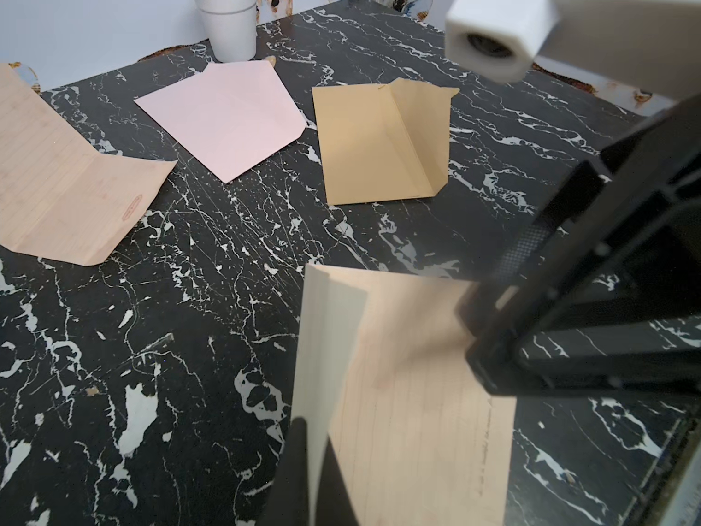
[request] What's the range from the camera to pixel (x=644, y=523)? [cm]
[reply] 20 cm
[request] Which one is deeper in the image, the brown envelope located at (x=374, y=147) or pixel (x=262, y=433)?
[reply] the brown envelope located at (x=374, y=147)
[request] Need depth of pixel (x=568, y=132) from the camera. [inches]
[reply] 16 in
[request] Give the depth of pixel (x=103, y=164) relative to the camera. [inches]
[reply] 12 in
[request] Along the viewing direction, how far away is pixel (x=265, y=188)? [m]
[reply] 0.32 m
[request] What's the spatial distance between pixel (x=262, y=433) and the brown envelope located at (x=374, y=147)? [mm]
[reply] 297 mm
